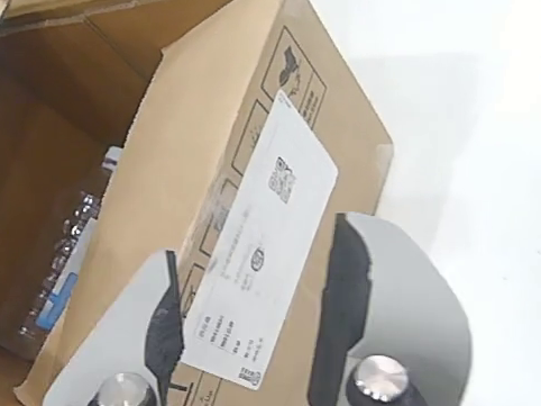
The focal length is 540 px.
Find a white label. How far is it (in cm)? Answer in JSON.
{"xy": [263, 244], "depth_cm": 25.6}
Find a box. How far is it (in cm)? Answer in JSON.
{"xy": [134, 5], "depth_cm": 28.0}
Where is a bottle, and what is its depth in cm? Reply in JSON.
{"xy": [69, 232], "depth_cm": 48.0}
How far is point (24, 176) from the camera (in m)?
0.467
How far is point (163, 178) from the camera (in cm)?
24.3
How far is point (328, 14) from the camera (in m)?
0.432
